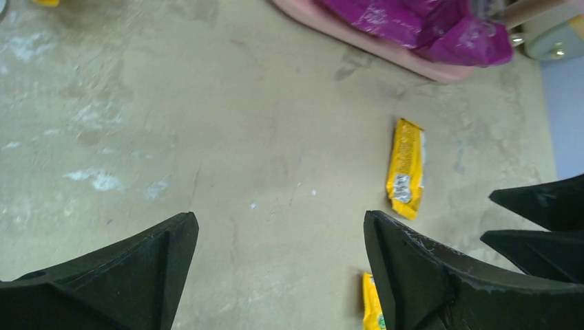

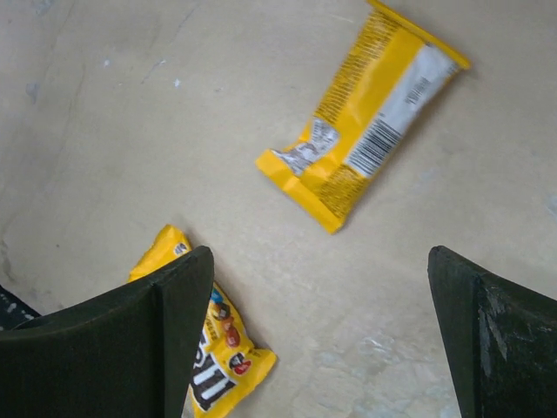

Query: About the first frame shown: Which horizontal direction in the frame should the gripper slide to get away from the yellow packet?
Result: left
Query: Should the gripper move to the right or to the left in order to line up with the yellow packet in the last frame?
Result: right
